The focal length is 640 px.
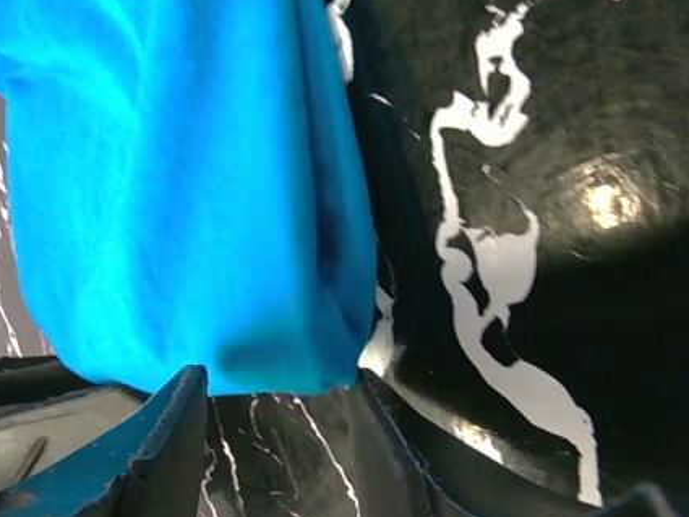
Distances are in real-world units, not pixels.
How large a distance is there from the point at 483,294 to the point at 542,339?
0.047ft

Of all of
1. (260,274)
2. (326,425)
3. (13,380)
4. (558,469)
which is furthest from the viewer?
(13,380)

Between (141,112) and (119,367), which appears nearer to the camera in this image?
(141,112)

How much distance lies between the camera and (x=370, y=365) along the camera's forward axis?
0.517 ft

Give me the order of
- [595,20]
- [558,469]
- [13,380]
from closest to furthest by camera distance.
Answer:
[595,20]
[558,469]
[13,380]

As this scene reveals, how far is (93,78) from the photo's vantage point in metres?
0.182

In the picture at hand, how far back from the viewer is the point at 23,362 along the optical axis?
23.3 cm

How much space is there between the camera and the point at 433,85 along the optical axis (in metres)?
0.129

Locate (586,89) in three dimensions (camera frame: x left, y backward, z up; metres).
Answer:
(-0.039, -0.110, 0.027)

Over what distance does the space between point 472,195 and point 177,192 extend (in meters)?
0.072

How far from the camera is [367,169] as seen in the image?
0.146 meters

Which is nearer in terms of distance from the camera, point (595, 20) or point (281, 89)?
point (595, 20)

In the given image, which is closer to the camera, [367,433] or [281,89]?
[367,433]

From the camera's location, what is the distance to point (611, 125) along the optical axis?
10.8 centimetres

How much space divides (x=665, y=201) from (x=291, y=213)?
73 millimetres

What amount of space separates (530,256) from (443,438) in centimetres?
4.1

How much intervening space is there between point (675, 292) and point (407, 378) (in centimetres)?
6.2

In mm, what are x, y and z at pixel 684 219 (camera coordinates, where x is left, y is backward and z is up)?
(-52, -104, 6)

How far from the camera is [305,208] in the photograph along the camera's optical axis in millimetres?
144

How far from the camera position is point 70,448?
0.200 metres

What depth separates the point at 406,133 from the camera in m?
0.136

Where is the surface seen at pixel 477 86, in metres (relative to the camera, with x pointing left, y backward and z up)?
(-0.024, -0.123, 0.032)

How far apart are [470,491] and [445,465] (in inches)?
0.42
